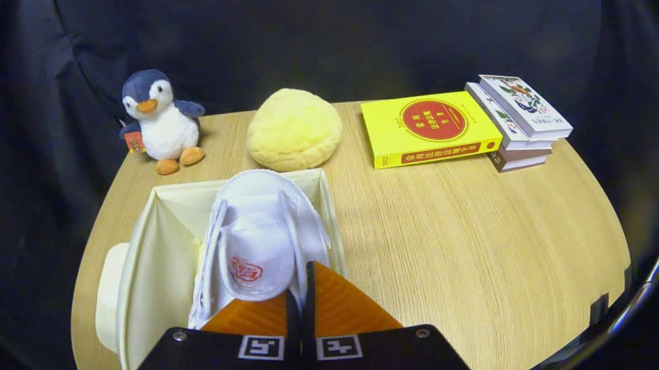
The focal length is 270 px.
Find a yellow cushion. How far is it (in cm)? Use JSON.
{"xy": [293, 128], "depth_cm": 42.3}
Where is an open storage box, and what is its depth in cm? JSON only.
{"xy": [159, 251], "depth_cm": 25.9}
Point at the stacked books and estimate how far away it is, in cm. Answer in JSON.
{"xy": [526, 108], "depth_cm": 43.4}
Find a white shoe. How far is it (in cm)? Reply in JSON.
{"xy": [257, 242], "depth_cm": 14.2}
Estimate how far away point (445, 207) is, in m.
0.40
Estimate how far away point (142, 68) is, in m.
0.69
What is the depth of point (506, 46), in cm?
54.9
